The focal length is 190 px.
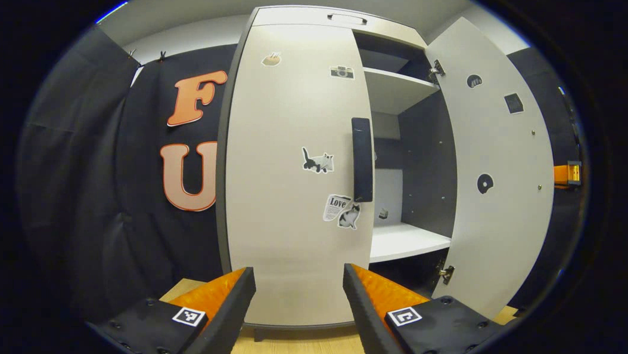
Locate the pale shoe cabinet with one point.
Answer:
(333, 21)

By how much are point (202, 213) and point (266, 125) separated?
0.593m

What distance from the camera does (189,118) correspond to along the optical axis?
0.668m

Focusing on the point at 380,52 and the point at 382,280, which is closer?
the point at 382,280

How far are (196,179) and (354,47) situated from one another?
2.466ft

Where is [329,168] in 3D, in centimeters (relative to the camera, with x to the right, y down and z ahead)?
(2.5, -1.7, 31.1)

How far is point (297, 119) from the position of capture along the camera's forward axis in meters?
0.310

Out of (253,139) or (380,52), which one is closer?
(253,139)

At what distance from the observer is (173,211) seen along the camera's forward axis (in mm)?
655

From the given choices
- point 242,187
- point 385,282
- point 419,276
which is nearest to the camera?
point 385,282

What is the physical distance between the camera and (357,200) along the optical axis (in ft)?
0.918

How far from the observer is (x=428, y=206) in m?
0.487

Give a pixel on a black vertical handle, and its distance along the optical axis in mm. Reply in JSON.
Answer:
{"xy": [362, 159], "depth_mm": 280}

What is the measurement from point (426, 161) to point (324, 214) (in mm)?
382

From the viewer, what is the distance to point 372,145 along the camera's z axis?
286mm

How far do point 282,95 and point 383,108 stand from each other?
0.390m

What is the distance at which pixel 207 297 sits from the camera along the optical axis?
0.081 metres

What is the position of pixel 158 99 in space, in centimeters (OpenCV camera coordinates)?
(-75.4, -44.4, 63.0)

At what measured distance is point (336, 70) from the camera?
32.5cm
